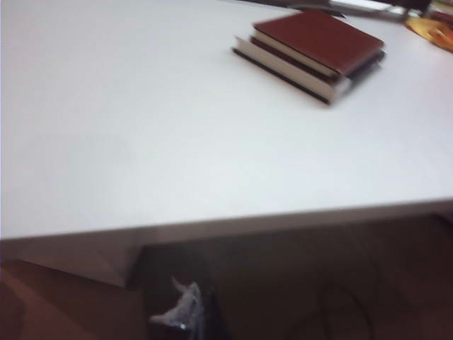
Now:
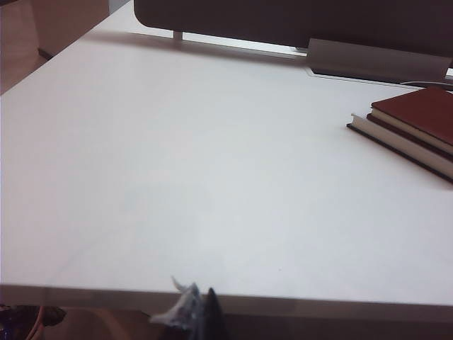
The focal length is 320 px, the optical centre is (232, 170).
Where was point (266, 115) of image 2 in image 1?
[143, 39]
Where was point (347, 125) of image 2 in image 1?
[232, 49]
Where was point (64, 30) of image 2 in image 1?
out of view
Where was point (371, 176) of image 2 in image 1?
[254, 101]
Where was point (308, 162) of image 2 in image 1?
[190, 90]
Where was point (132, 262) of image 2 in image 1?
out of view
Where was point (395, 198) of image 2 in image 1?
[274, 121]
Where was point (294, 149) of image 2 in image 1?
[175, 77]
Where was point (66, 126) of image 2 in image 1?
out of view
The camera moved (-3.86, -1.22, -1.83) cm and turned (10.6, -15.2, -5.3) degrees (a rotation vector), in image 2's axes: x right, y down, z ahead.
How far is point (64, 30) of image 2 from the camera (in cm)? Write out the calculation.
Same point in image 1: out of view, so can't triangulate
Depth ≈ 204.9 cm
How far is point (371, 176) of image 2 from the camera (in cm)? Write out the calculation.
Same point in image 1: (254, 101)
Lens distortion: small
With the camera's turn undone = (254, 101) rotated by (-10.6, 15.2, 5.3) degrees = (346, 166)
Parallax in x = 346 - 371 = -25 px
Pixels from centre = 346 - 232 = 114 px
Depth = (focal length × move right - pixels from centre × move ahead) / parallax = (320 × (-3.86) - 114 × (-1.83)) / (-25) = (-1235.2 - (-208.62)) / (-25) = -1026.58 / (-25) = 41.1 cm
